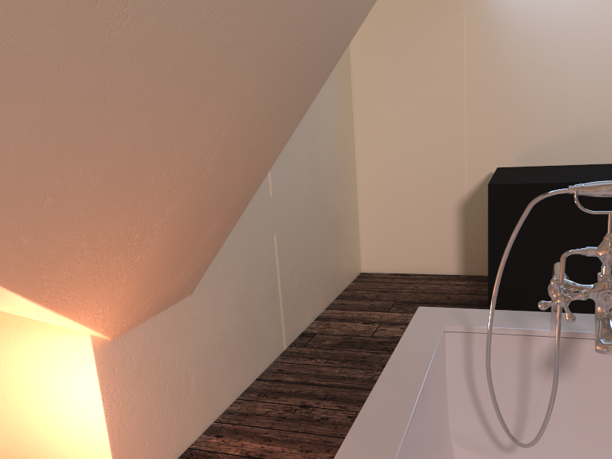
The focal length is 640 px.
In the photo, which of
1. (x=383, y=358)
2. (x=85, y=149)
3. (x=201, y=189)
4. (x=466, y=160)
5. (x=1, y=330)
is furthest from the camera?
(x=466, y=160)

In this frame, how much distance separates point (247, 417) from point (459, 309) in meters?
1.22

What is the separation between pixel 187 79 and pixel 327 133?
275 cm

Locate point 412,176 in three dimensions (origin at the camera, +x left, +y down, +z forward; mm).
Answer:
(-721, -359, 4439)

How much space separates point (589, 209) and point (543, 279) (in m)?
0.40

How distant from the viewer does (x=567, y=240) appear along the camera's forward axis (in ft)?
10.3

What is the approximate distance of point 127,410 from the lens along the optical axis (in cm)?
199

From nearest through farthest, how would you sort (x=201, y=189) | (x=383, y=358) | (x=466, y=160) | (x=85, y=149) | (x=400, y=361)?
(x=85, y=149) → (x=400, y=361) → (x=201, y=189) → (x=383, y=358) → (x=466, y=160)

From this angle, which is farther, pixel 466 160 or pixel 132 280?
pixel 466 160

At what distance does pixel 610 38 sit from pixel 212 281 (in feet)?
9.46

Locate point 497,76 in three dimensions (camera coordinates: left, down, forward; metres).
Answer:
(-1.20, -0.96, 4.14)

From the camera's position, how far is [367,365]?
301 centimetres

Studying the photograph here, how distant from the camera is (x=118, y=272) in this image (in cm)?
158

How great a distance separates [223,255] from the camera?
260 centimetres

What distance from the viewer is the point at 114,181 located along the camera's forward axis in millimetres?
1242

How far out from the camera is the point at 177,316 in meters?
2.27

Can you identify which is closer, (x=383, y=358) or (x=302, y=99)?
(x=302, y=99)

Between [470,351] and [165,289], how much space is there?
974mm

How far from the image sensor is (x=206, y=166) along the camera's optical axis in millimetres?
1613

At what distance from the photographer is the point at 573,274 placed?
3.17m

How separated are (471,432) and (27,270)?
1.08 meters

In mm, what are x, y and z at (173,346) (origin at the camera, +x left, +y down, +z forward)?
(467, 413, 2241)

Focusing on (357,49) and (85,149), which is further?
(357,49)
